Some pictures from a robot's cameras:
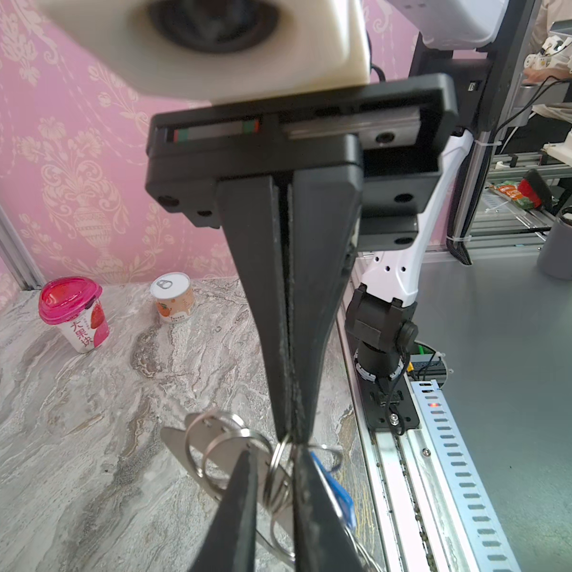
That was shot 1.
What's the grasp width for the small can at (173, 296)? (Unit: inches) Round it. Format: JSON {"answer_in": 3}
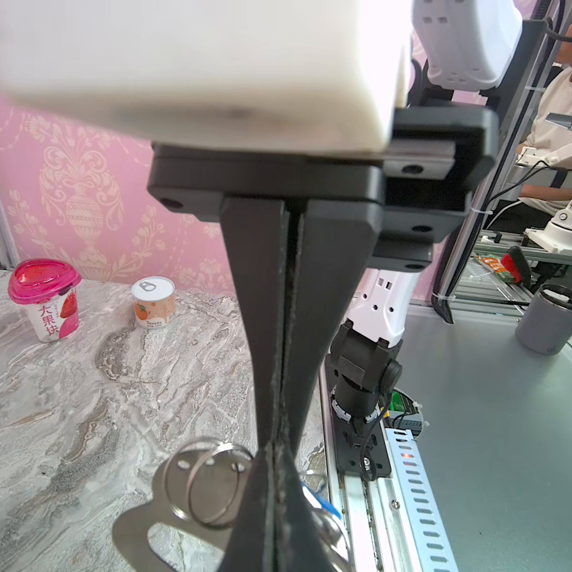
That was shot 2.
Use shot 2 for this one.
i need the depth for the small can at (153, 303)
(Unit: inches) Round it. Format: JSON {"answer_in": 23}
